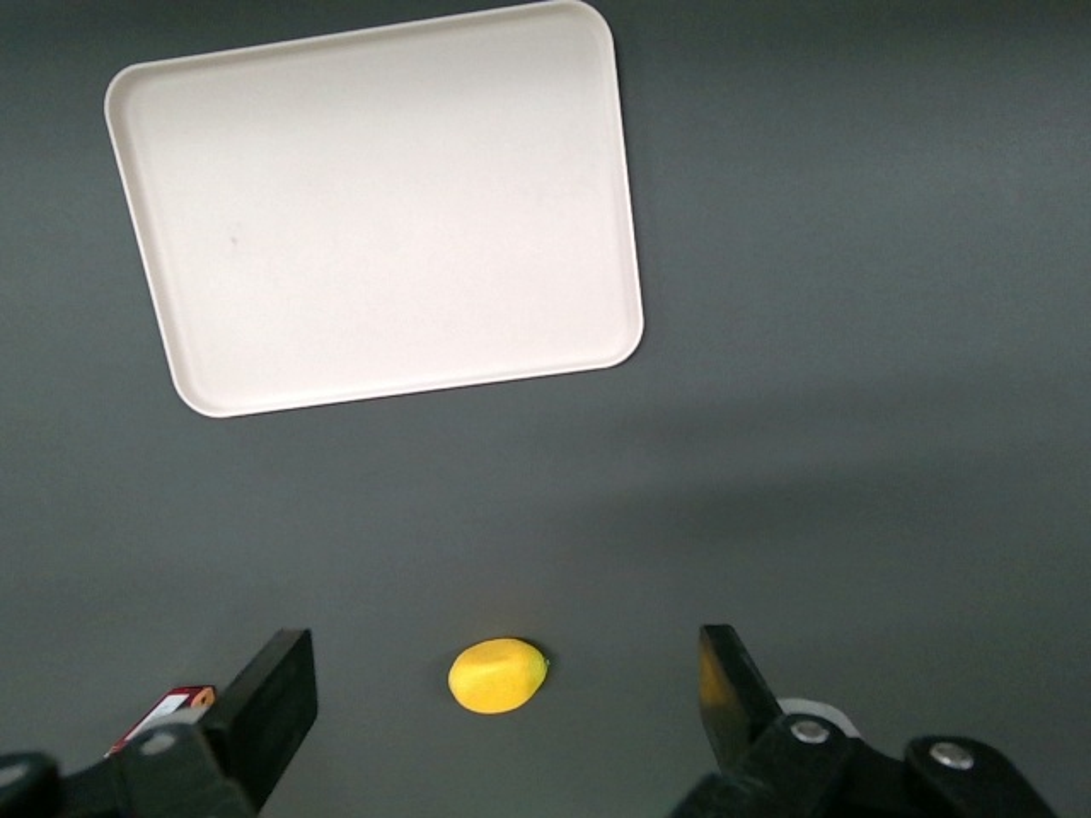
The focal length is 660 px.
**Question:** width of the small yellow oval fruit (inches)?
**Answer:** 2.9

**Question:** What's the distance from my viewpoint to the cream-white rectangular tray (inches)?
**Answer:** 19.9

